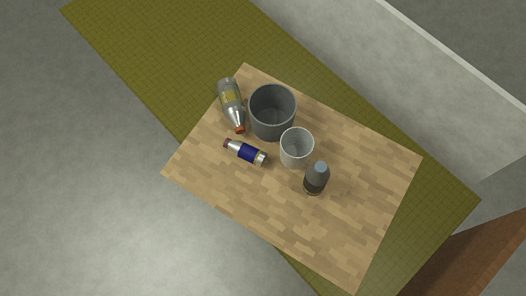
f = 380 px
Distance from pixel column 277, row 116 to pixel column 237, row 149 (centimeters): 17.2
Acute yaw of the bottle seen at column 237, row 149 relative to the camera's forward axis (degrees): 63
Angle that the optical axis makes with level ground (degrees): 68
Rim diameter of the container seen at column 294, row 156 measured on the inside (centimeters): 8.5
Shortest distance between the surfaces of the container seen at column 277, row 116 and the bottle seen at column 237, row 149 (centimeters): 3.6
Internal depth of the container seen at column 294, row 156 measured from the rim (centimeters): 10.6
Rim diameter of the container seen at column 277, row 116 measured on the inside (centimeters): 12.4
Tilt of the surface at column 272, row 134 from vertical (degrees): 3
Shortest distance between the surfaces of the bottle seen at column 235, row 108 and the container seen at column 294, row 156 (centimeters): 11.3
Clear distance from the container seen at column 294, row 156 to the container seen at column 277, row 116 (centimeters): 1.2
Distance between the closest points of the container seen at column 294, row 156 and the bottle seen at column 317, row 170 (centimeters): 2.4
